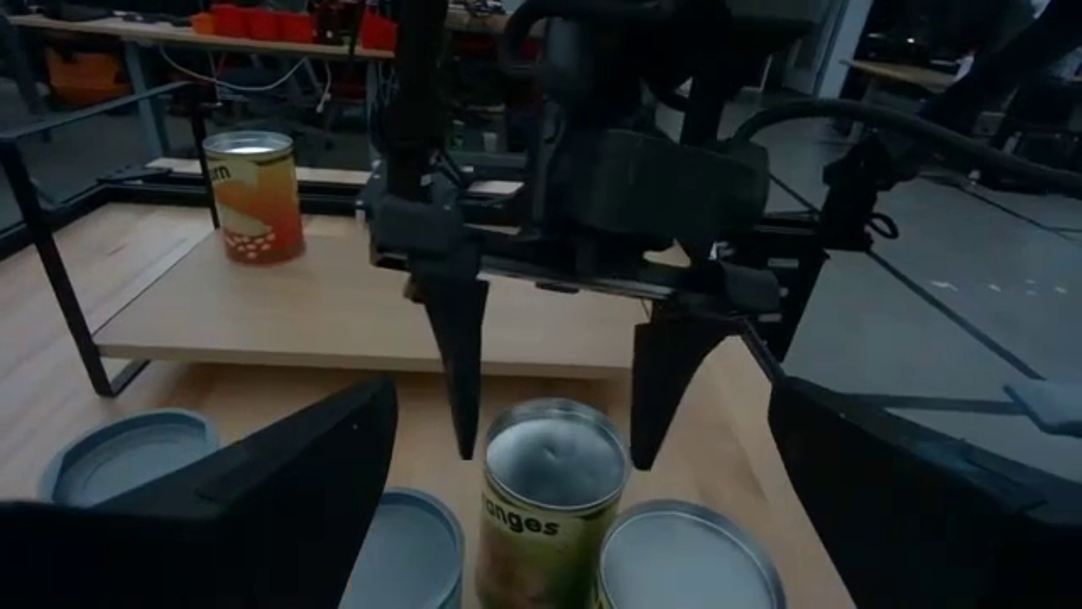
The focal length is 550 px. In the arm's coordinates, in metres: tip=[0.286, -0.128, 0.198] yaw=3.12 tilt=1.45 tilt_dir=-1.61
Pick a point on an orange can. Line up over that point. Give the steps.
Orange can: pixel (249, 154)
Spot straight below the gripper: below the image
Error right in the image ~ -0.236 m
Error up in the image ~ 0.341 m
Image right, in the arm's axes = (cos(yaw), sin(yaw)) = (cos(3.12), sin(3.12)) = (-1.000, 0.022)
Image up, in the arm's axes = (-sin(yaw), cos(yaw)) = (-0.022, -1.000)
Move = error right * image right + error up * image up = -0.236 * (-1.000, 0.022) + 0.341 * (-0.022, -1.000) = (0.228, -0.346) m
New position = tip + move = (0.286, -0.128) + (0.228, -0.346) = (0.514, -0.474) m
Length of the move = sqrt(0.228**2 + (-0.346)**2) = 0.414 m
Lined up to begin with (within 0.02 m)? 0.414 >= 0.02, so no
